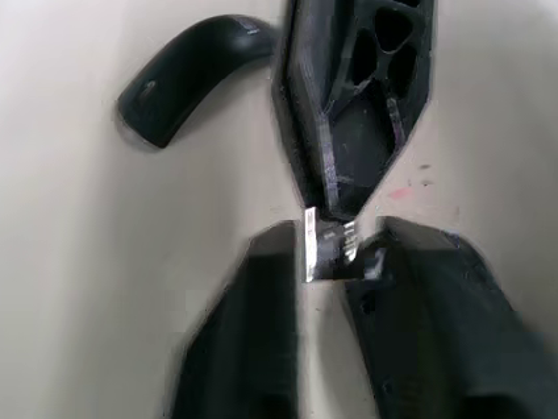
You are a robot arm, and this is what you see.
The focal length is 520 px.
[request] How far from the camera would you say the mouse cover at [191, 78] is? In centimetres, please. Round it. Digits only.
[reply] 29
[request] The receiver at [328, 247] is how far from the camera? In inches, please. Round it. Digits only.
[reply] 4
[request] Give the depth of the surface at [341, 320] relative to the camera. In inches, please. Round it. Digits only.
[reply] 9
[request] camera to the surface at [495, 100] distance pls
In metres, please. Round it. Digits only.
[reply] 0.26
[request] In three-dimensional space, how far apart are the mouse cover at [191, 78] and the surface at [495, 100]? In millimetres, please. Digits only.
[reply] 163
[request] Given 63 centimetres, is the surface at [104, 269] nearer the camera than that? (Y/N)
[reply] Y
